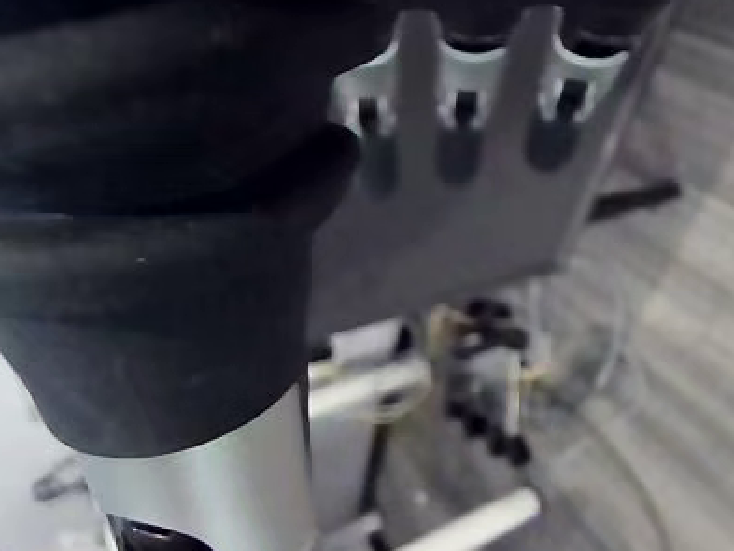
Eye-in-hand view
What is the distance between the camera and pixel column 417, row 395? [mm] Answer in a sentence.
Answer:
The distance between the lens and pixel column 417, row 395 is 1331 millimetres.
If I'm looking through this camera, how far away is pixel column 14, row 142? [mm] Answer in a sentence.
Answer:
The camera's distance to pixel column 14, row 142 comes out to 56 millimetres.
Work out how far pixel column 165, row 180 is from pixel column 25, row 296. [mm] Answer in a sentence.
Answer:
Pixel column 25, row 296 lies at a distance from pixel column 165, row 180 of about 21 millimetres.
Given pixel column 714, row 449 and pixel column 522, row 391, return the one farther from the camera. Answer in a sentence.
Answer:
Of the two, pixel column 714, row 449 and pixel column 522, row 391, the farther is pixel column 522, row 391.
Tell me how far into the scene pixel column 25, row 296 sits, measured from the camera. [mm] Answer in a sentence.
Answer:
Pixel column 25, row 296 has a depth from the camera of 67 millimetres.
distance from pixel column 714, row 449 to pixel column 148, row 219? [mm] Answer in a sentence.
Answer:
The distance separating pixel column 714, row 449 and pixel column 148, row 219 is roughly 889 millimetres.
